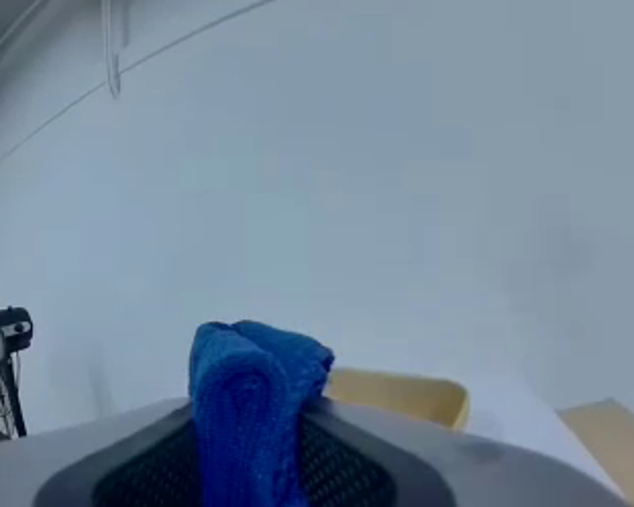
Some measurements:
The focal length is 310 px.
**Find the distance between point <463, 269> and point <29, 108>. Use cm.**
About 257.9 centimetres.

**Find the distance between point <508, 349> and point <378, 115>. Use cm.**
About 77.0 centimetres.

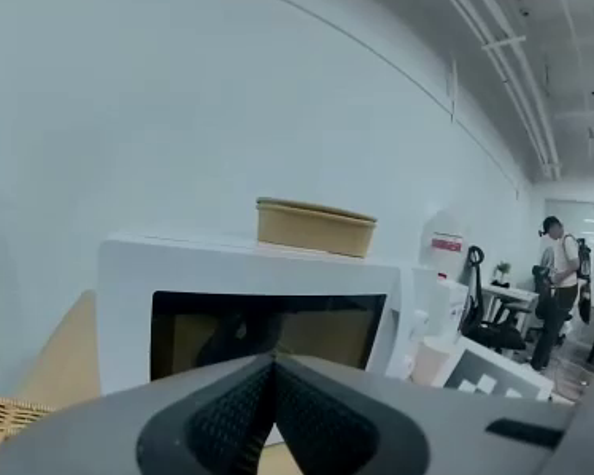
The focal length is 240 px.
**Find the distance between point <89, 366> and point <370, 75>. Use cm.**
About 174.7 centimetres.

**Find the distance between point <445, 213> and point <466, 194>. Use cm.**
About 66.3 centimetres.

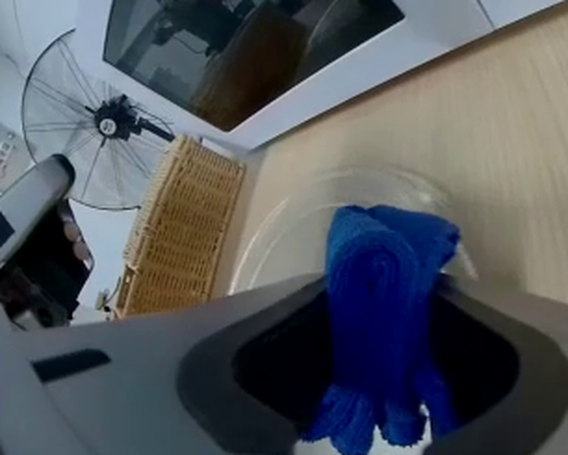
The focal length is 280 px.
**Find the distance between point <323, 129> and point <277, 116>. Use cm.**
About 5.0 centimetres.

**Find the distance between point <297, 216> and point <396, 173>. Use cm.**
About 10.6 centimetres.

